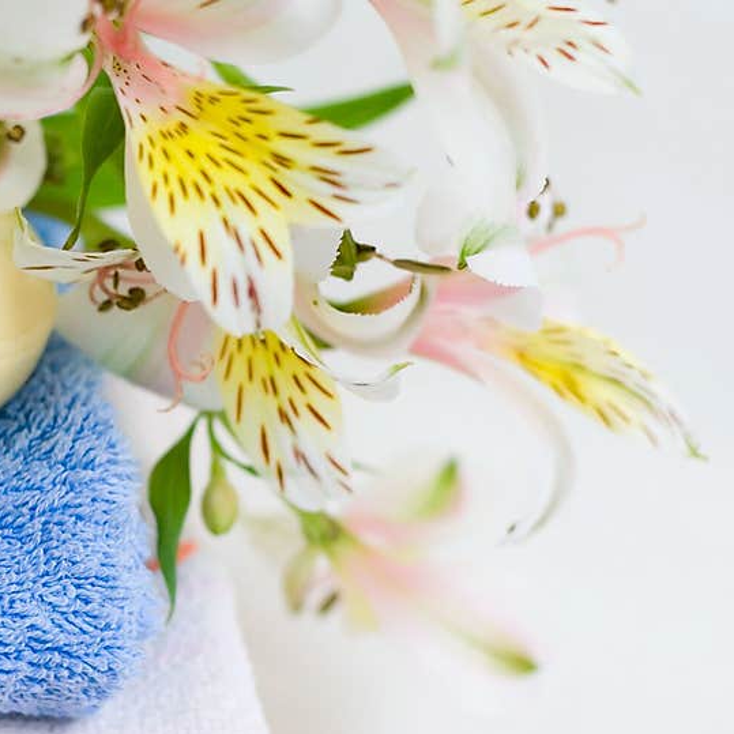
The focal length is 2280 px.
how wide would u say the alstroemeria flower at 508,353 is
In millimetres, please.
About 63mm.

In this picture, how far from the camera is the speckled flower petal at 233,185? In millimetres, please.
About 391mm.

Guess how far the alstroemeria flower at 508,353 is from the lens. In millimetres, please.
About 489mm.

